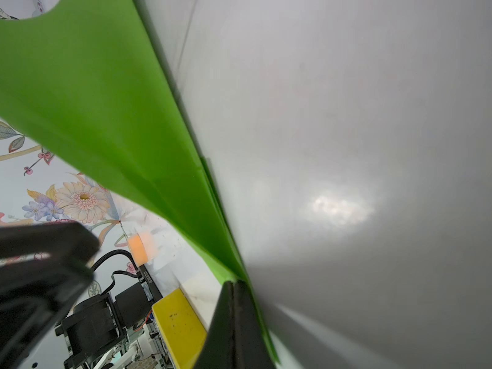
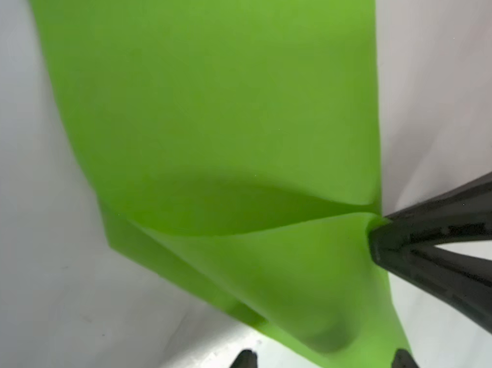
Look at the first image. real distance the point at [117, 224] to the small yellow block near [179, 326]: 58.9 centimetres
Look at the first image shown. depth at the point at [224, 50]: 5.4 centimetres
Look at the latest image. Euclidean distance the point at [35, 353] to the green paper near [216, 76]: 9.0 centimetres
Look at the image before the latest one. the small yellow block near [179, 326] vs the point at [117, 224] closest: the small yellow block near [179, 326]
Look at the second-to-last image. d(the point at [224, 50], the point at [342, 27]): 3.1 centimetres
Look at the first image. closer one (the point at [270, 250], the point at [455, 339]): the point at [455, 339]
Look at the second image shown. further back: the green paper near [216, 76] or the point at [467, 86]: the point at [467, 86]
